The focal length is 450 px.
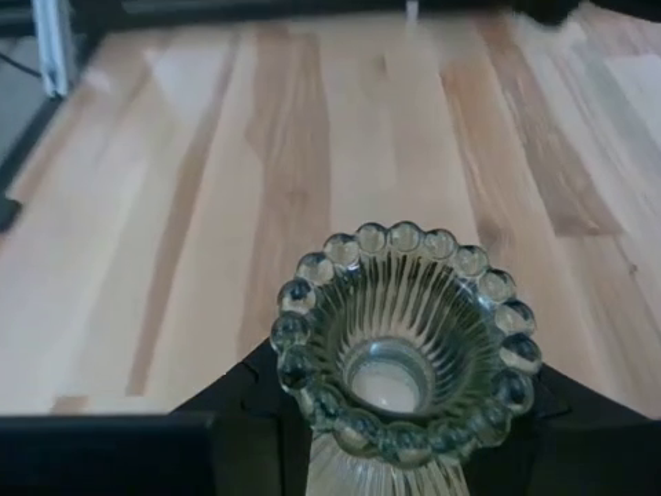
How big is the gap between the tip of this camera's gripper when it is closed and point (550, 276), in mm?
170

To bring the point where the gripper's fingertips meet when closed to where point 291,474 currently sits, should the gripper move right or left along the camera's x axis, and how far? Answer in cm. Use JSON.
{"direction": "left", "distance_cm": 1.8}

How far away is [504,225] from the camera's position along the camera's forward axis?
0.869ft

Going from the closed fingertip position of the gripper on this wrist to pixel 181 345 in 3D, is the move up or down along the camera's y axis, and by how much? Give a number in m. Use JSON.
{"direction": "down", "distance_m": 0.032}

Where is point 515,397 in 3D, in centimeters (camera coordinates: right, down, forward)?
(2.7, 2.1, 6.4)

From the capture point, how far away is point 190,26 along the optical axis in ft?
1.496

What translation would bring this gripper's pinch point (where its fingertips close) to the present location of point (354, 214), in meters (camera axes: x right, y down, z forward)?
(0.003, -0.040, 0.172)

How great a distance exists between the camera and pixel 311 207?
0.944 feet

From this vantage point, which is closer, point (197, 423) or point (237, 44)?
point (197, 423)

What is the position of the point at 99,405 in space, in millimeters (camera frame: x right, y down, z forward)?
(-113, 77, 219)

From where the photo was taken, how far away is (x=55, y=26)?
0.390m

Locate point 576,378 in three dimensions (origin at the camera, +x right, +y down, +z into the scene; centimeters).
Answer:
(11.5, 6.1, 20.6)

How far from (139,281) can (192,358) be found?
0.211ft

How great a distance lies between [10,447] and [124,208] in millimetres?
293

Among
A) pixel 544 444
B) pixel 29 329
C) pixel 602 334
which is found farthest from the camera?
pixel 29 329

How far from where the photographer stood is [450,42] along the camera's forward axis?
39.5 cm

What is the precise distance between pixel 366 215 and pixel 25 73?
1.225 feet

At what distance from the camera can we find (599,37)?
379 mm

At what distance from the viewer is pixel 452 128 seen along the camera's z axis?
32.3cm

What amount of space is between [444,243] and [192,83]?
1.206 feet

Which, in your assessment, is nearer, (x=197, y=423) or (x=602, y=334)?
(x=197, y=423)

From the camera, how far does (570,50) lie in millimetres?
371

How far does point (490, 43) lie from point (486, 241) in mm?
223

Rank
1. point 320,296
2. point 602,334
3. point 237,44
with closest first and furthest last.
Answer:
point 320,296, point 602,334, point 237,44

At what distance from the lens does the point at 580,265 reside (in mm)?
243

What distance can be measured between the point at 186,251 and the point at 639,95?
0.342 m

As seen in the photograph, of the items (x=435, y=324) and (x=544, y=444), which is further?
(x=435, y=324)
